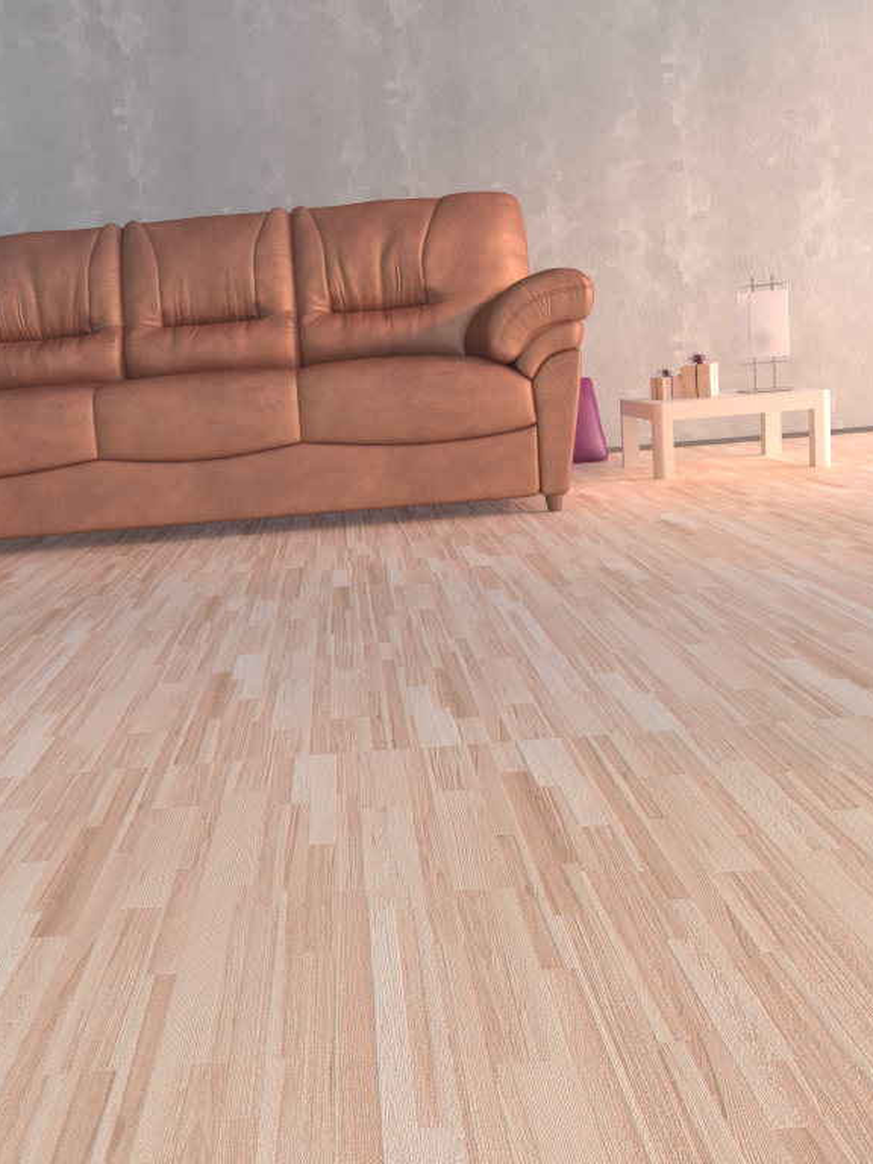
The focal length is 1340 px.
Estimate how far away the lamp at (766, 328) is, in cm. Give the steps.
Endpoints: (772, 279), (777, 388)
Real span ≈ 35.9 cm
Span in the image = √((777 − 772)² + (388 − 279)²) = 109 px
Distance from the camera = focal length × real span / span in the image = 1340 × 35.9 / 109 = 441.3 cm
